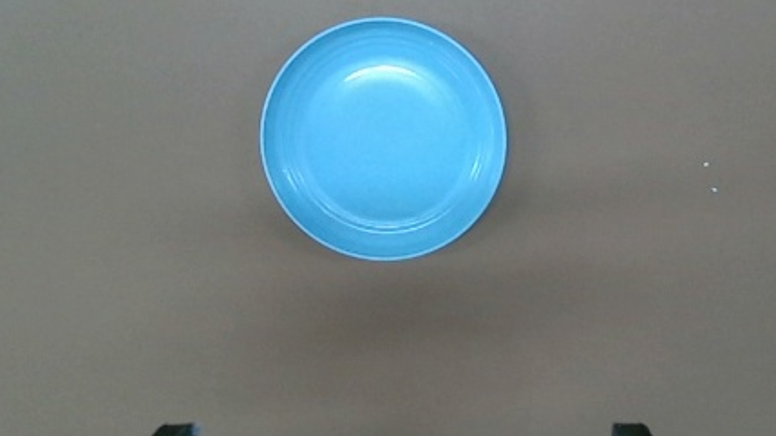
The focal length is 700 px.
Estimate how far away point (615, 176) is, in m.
0.598
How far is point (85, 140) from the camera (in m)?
0.582
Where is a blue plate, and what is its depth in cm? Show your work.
Pixel: (382, 125)
Edges: (261, 139), (505, 139)
Size in pixels = 505 − 261 = 244 px
Actual size ≈ 19.7 cm
Depth = focal length × actual size ÷ size in pixels = 700 × 19.7 ÷ 244 = 56.5 cm
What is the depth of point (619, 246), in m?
0.610
